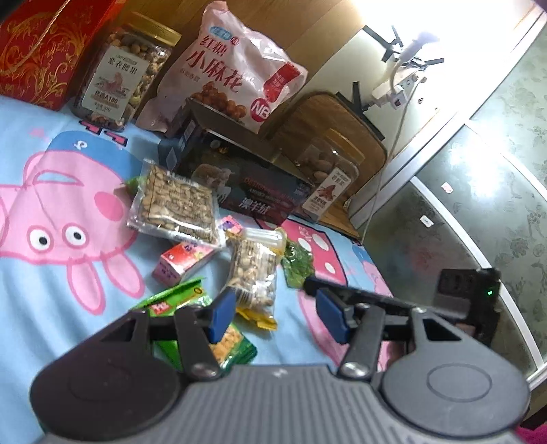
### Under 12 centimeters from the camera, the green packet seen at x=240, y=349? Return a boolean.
false

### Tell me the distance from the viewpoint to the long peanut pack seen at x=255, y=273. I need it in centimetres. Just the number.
21.7

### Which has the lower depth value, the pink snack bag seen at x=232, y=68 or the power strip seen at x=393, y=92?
pink snack bag

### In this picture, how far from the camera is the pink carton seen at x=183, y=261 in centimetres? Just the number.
18.4

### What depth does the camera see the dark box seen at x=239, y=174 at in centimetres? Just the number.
29.7

